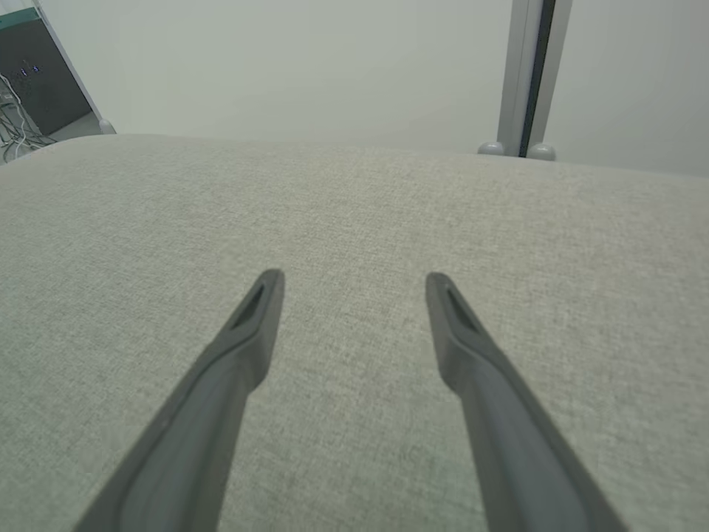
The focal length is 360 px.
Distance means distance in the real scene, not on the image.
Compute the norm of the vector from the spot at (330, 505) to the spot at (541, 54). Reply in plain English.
The vector from the spot at (330, 505) to the spot at (541, 54) has a length of 550 millimetres.

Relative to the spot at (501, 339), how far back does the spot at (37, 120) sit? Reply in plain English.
The distance from the camera to the spot at (37, 120) exceeds that to the spot at (501, 339) by 1638 millimetres.

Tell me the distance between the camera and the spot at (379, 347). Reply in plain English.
The spot at (379, 347) sits 151 millimetres from the camera.

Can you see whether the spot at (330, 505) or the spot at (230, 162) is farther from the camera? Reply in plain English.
In this photo, of the spot at (330, 505) and the spot at (230, 162), the more distant one is the spot at (230, 162).

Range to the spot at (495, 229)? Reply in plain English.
The spot at (495, 229) sits 202 millimetres from the camera.

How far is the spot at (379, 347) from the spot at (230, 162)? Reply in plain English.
Going straight from the spot at (379, 347) to the spot at (230, 162) covers 253 millimetres.

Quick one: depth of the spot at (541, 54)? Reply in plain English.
Relative to the camera, the spot at (541, 54) sits at a depth of 456 millimetres.

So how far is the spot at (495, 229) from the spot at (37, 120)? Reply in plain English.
Measured point to point, the spot at (495, 229) and the spot at (37, 120) are 2416 millimetres apart.

